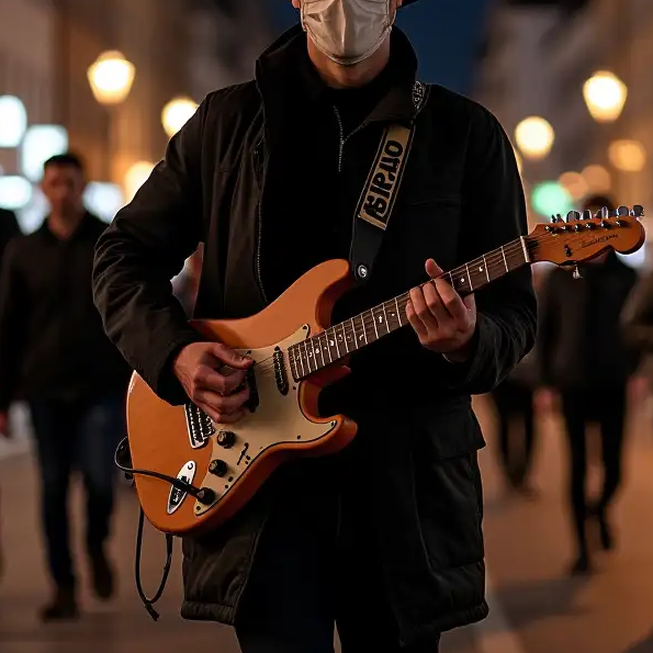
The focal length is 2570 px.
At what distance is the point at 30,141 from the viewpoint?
47.2 metres

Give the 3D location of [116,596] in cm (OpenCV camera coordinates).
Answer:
(-107, 138, 1315)

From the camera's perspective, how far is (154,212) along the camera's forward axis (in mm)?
5489

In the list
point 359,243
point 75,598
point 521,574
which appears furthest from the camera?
point 521,574

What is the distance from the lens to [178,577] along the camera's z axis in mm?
14159

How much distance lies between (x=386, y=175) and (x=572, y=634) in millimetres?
6649

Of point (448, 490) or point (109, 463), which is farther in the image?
point (109, 463)

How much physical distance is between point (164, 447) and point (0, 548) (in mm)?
10430

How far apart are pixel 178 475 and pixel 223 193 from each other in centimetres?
61

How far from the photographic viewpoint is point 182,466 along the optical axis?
547 centimetres

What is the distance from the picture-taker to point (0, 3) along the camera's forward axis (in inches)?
2417

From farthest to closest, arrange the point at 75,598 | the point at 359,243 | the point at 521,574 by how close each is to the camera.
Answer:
the point at 521,574, the point at 75,598, the point at 359,243

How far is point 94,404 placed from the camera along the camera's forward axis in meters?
12.2

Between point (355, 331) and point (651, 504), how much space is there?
1460 centimetres

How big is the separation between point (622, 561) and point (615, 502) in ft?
15.5

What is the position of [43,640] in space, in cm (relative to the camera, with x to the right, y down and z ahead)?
(-124, 138, 1132)

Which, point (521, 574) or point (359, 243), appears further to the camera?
point (521, 574)

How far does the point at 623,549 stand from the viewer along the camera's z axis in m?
15.7

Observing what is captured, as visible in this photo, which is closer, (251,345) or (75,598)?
(251,345)

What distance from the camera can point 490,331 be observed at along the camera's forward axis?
16.6 feet

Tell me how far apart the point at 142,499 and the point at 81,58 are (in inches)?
2823

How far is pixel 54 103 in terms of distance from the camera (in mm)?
71428

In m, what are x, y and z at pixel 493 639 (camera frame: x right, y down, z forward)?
(0.74, 1.39, 11.46)
